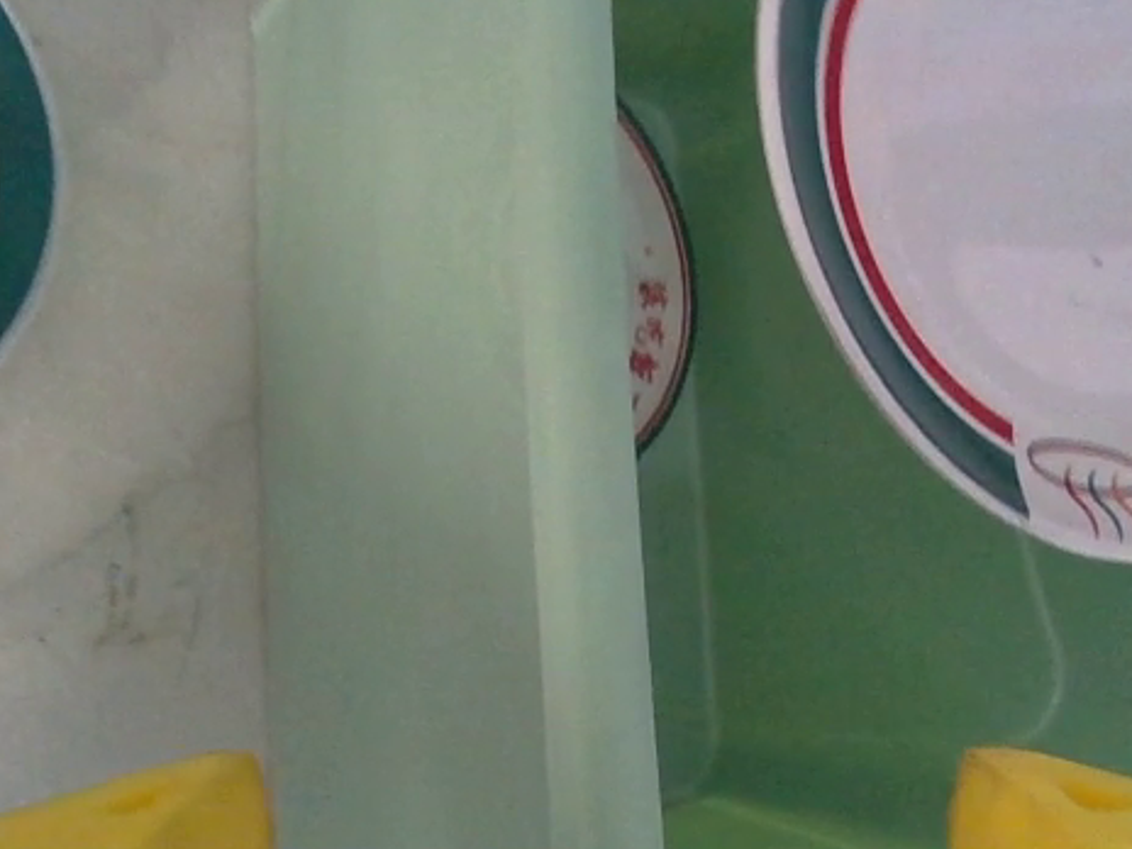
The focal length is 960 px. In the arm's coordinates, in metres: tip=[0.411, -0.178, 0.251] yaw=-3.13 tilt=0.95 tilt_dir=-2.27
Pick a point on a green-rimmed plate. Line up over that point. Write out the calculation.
Green-rimmed plate: at (1072, 132)
Spot straight below the gripper: (40, 706)
Gap right in the image ≈ 0.157 m
Gap up in the image ≈ 0.134 m
Image right, in the arm's axes = (cos(yaw), sin(yaw)) = (cos(-3.13), sin(-3.13)) = (-1.000, -0.012)
Image up, in the arm's axes = (-sin(yaw), cos(yaw)) = (0.012, -1.000)
Move = gap right × image right + gap up × image up = 0.157 × (-1.000, -0.012) + 0.134 × (0.012, -1.000) = (-0.155, -0.136) m
New position = tip + move = (0.411, -0.178) + (-0.155, -0.136) = (0.256, -0.314) m
Length of the move = √((-0.155)² + (-0.136)²) = 0.206 m
Already lined up (within 0.02 m)? 0.206 ≥ 0.02, so no
